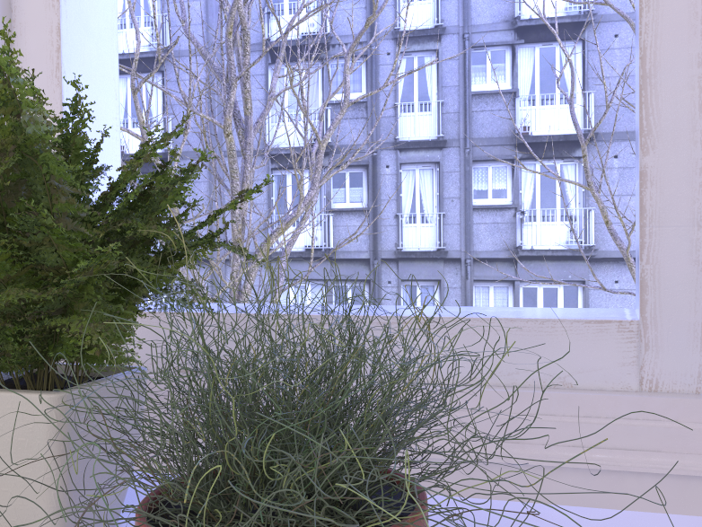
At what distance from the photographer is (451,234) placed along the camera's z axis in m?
4.62

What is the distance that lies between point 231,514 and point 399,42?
435cm

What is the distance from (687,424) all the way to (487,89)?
3.61 metres

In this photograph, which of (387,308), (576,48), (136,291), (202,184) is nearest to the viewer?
(136,291)

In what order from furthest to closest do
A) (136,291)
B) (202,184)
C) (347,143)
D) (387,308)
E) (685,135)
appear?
1. (202,184)
2. (347,143)
3. (387,308)
4. (685,135)
5. (136,291)

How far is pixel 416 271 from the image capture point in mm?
4694

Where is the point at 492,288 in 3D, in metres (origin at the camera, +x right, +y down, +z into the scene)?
(0.82, 0.14, 4.56)

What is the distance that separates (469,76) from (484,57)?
0.44ft

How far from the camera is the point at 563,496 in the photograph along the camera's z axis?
47.5 inches

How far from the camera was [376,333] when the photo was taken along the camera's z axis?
4.35 ft

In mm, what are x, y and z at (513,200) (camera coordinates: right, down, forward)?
(924, -358, 4501)

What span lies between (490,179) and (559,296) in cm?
77

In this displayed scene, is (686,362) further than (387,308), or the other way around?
(387,308)

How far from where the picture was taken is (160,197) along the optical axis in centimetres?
84

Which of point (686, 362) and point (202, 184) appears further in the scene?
point (202, 184)

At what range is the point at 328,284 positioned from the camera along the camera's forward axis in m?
4.87

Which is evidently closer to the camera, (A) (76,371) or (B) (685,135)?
(A) (76,371)

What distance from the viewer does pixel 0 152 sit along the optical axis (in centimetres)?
75

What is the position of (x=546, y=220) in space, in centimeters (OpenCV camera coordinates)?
(110, -24, 445)

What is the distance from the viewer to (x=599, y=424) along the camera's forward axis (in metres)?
1.18

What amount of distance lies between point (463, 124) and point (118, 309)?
3.94m

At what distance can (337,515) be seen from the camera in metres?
0.62

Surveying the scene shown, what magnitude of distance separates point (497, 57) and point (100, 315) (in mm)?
4057
